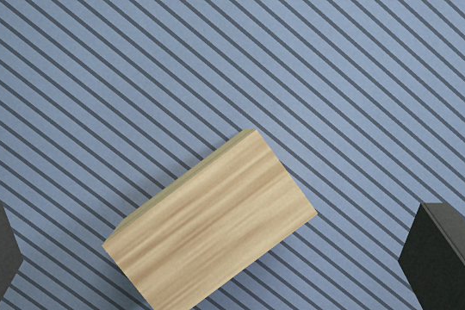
How far forward is the block, measured from the fingertips along where the gripper points, in cm?
~6.4 cm
how much do we shift the wrist sideways to center the fingers on the block
(in cm)
left 0.3 cm
